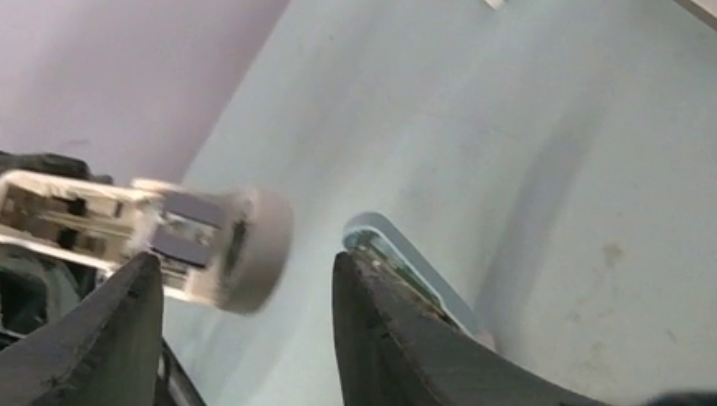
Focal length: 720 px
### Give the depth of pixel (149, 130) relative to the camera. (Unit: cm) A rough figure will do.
81 centimetres from the camera.

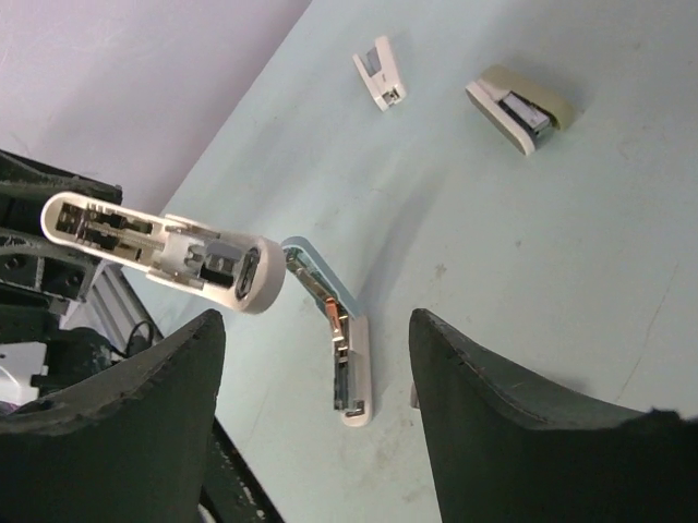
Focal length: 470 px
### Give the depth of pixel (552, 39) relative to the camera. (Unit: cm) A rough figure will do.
48 centimetres from the camera.

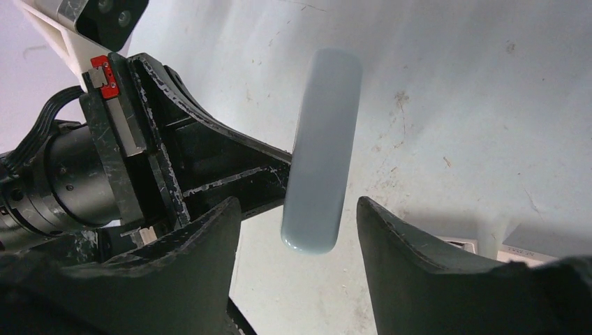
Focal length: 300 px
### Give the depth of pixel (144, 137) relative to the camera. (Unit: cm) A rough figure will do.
15 centimetres from the camera.

